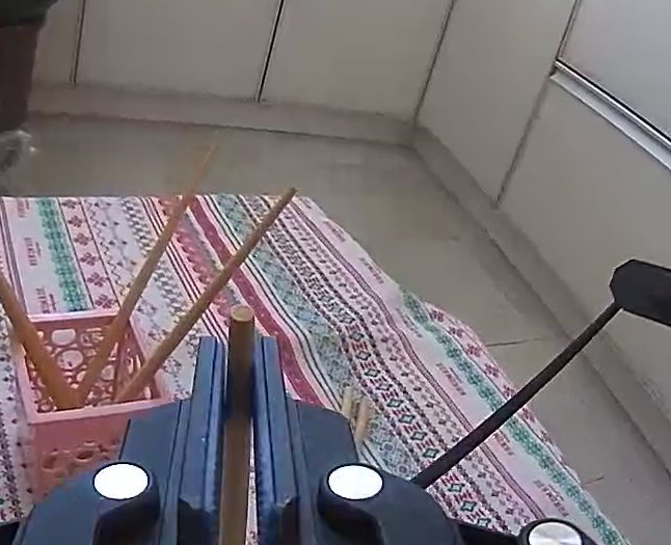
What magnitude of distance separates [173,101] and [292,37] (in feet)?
0.956

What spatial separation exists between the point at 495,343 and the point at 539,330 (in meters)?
0.122

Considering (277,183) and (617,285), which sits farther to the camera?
(277,183)

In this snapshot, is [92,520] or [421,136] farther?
[421,136]

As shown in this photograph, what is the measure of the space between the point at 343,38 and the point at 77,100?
59.5cm

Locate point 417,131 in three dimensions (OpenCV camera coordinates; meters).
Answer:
(0.208, -0.347, 1.566)

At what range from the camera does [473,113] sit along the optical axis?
4.419ft

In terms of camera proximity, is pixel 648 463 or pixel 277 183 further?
pixel 277 183

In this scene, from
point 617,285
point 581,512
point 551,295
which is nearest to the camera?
point 617,285

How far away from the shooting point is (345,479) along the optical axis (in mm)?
83

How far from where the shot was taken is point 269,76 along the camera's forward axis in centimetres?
135.3

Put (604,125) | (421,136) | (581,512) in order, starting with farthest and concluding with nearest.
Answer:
(421,136)
(604,125)
(581,512)

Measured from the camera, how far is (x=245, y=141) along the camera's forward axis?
1.394 meters

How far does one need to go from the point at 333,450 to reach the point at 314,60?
1366mm

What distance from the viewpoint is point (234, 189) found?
122.1 centimetres

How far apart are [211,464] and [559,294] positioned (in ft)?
3.748

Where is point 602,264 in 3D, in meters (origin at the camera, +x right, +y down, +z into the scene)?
(0.459, -0.005, 1.033)

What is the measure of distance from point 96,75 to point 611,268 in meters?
1.057

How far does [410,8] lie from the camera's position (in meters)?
1.355

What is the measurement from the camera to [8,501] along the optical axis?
0.340 metres

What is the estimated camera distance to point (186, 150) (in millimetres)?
1294

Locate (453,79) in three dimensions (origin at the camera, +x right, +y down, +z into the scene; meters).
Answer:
(0.278, -0.433, 1.407)

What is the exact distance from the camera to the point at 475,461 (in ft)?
1.603
